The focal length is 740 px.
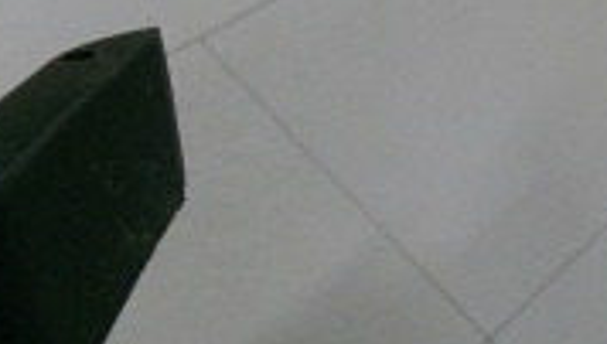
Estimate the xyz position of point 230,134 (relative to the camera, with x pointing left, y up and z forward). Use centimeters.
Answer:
(1.4, 0.8, 15.9)

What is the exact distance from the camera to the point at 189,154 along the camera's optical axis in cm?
15.6

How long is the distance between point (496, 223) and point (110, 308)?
83 mm

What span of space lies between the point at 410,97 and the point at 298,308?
54mm

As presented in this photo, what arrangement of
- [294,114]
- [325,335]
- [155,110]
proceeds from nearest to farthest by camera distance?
[155,110] → [325,335] → [294,114]

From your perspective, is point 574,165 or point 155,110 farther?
point 574,165

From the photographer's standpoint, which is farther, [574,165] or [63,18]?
[63,18]

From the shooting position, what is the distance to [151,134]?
3.74 inches

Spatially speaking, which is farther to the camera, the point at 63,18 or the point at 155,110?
the point at 63,18

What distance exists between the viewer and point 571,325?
134 mm

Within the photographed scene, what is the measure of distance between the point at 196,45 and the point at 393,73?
0.146 ft

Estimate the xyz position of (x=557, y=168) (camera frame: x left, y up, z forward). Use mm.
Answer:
(-54, 1, 152)

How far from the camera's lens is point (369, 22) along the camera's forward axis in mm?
175

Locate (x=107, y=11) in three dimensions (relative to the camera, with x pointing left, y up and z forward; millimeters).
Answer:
(43, 37, 179)

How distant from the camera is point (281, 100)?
0.163 metres

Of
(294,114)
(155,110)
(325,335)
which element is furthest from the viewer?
(294,114)

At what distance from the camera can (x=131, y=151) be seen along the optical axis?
9.1 cm

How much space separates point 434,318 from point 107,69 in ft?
0.251

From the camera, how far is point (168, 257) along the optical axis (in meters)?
0.144

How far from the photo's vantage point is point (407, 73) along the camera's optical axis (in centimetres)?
16.6

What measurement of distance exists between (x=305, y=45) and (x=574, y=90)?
2.48 inches

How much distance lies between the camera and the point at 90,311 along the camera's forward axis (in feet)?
0.274

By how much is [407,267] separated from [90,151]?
75 millimetres
